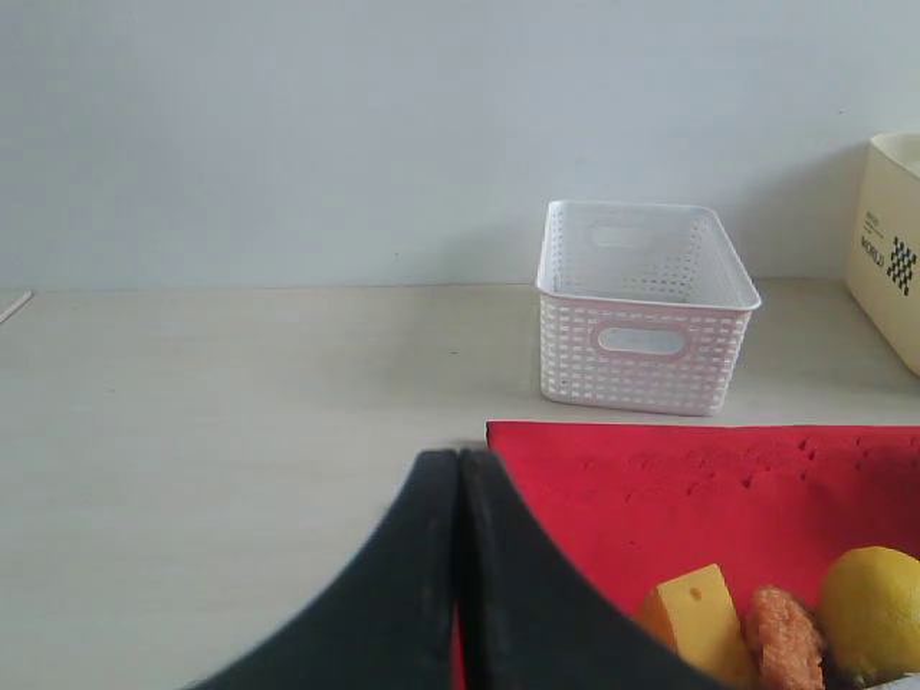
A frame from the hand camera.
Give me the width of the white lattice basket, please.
The white lattice basket: about 5.3 inches.

